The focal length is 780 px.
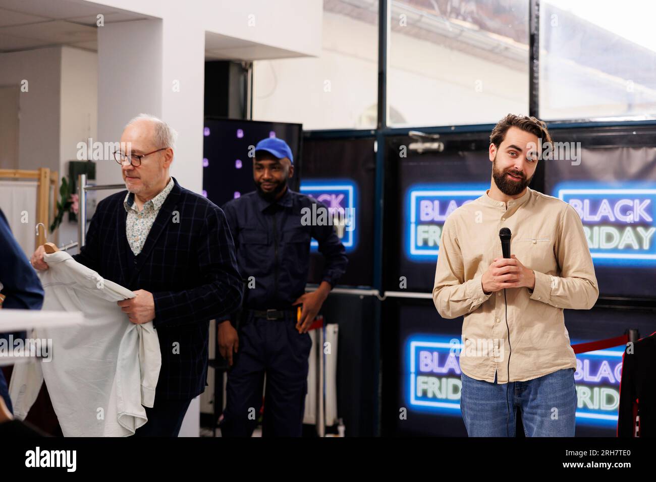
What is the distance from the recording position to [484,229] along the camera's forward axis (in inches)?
111

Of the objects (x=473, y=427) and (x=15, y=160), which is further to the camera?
(x=15, y=160)

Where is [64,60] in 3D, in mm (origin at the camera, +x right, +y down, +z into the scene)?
(-1770, -1214, 5203)

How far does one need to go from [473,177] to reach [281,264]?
4.57ft

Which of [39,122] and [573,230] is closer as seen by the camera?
[573,230]

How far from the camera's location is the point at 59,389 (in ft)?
9.58

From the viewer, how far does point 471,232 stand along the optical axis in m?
2.85

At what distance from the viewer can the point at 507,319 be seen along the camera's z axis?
8.90ft

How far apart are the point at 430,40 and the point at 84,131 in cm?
247

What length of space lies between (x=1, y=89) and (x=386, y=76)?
2.77 meters

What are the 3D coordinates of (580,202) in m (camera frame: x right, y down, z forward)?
(1.48, -0.22, 4.54)

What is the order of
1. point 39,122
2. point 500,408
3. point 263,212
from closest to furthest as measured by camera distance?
point 500,408
point 263,212
point 39,122

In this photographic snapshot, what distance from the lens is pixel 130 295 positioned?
111 inches

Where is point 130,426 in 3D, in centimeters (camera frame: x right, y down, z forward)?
(-71, 67, 280)

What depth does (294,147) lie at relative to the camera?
497 cm

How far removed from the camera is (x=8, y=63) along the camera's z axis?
546 cm

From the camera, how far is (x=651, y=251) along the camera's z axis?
4.39m

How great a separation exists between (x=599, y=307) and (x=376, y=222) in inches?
57.9

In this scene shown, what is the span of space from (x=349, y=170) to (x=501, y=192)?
7.92 feet

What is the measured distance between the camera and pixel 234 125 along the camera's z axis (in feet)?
15.8

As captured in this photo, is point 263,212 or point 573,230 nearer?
point 573,230

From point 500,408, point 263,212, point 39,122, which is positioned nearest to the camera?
point 500,408

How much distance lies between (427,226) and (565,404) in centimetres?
241
